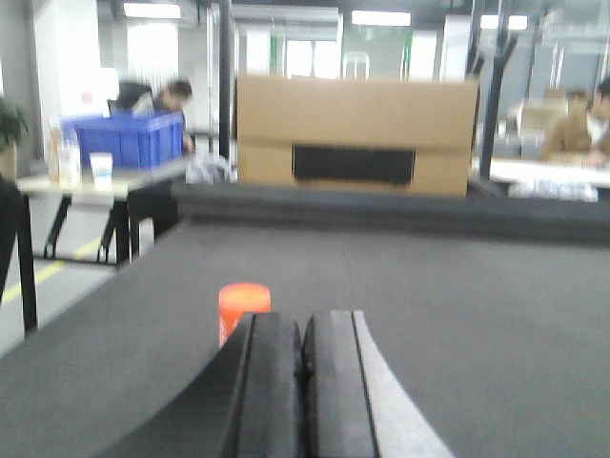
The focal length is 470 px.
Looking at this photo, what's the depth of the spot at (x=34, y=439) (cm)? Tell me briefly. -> Close to 35.3 centimetres.
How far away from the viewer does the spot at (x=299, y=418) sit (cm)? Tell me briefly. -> Approximately 7.7 centimetres.
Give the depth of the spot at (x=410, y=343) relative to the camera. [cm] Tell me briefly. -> About 50.6 centimetres.
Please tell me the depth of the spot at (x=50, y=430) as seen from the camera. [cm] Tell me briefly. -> About 36.2 centimetres.
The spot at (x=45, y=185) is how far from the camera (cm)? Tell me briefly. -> About 150.9 centimetres.
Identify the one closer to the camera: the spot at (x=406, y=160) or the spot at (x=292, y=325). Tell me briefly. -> Closer: the spot at (x=292, y=325)
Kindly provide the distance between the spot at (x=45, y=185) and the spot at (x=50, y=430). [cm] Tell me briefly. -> 132.3 centimetres
